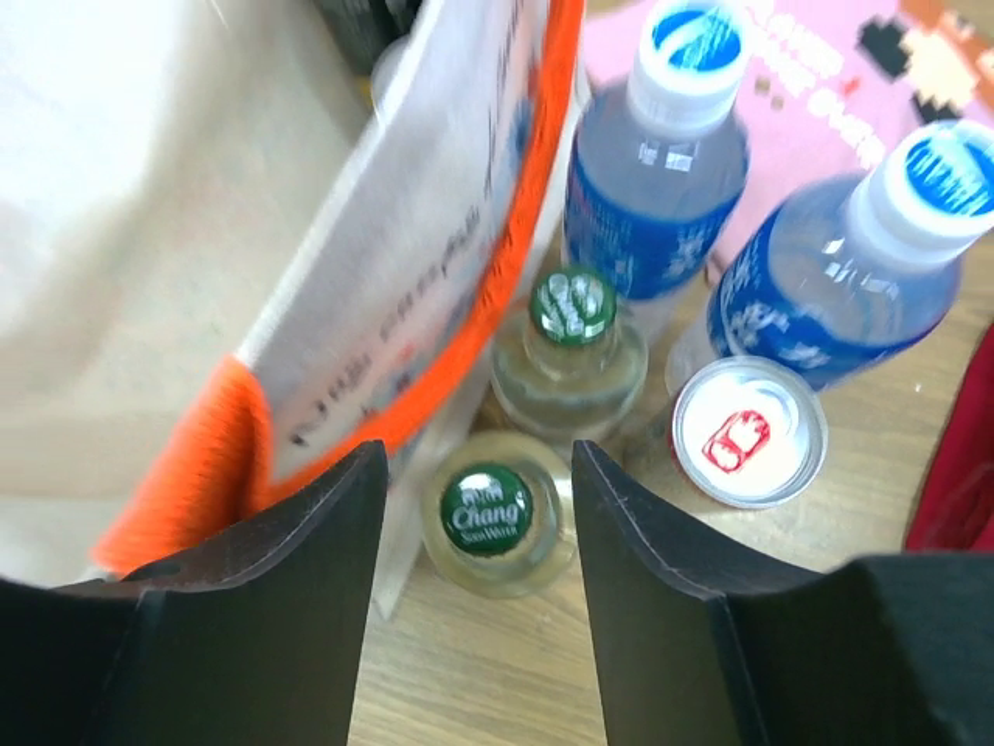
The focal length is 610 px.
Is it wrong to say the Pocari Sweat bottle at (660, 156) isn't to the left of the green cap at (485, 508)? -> no
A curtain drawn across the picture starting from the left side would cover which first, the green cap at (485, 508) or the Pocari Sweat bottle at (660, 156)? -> the green cap
